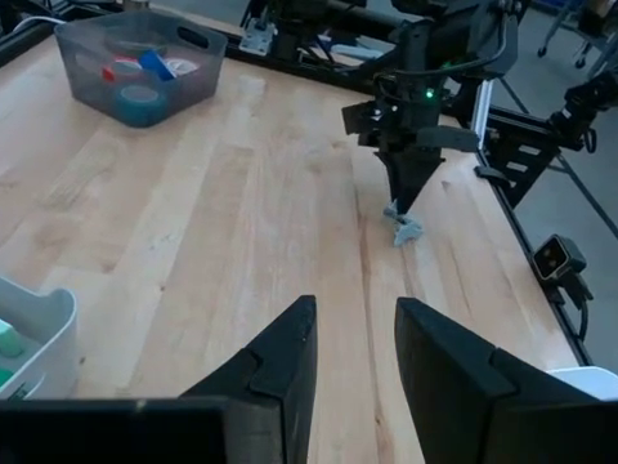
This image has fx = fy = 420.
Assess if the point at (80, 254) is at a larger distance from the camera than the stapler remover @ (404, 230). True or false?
false
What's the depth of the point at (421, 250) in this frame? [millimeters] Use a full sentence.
The camera is separated from the point at (421, 250) by 492 millimeters.
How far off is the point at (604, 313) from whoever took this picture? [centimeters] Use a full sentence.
Looking through the camera, the point at (604, 313) is about 182.9 centimeters away.
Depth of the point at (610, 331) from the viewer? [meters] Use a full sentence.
Measured from the camera, the point at (610, 331) is 1.752 meters away.
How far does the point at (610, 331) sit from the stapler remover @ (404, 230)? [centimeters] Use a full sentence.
As the crow flies, the stapler remover @ (404, 230) to the point at (610, 331) is 178.5 centimeters.
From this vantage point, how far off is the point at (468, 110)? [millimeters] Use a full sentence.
The point at (468, 110) is at a depth of 803 millimeters.
